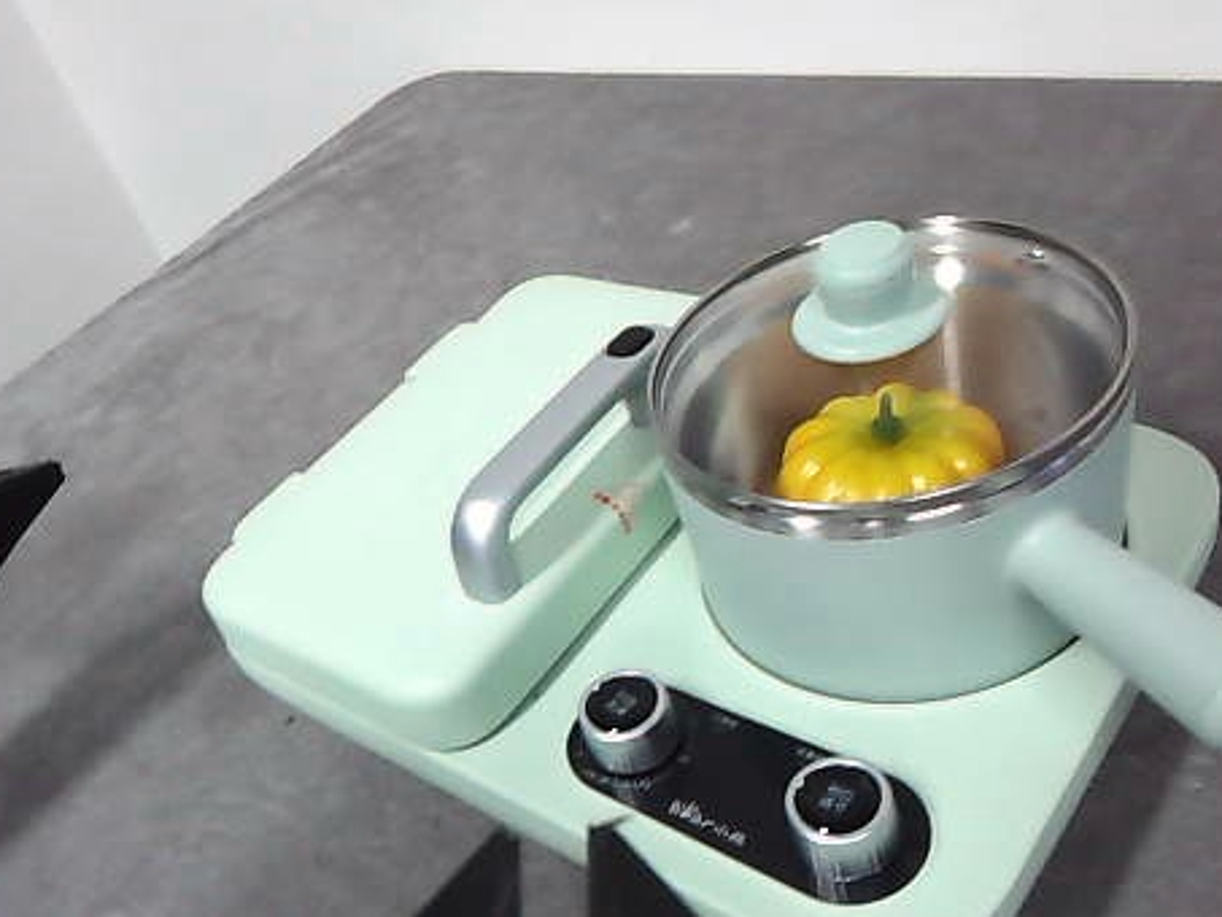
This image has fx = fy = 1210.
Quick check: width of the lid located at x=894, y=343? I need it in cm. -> approx. 10.0 cm
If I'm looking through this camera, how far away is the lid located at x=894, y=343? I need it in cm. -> approx. 38.2 cm
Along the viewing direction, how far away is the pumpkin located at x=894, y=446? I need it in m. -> approx. 0.431 m
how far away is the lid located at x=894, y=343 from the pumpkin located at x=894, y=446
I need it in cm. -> approx. 5.8 cm
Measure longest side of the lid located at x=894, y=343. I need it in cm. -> approx. 15.1 cm
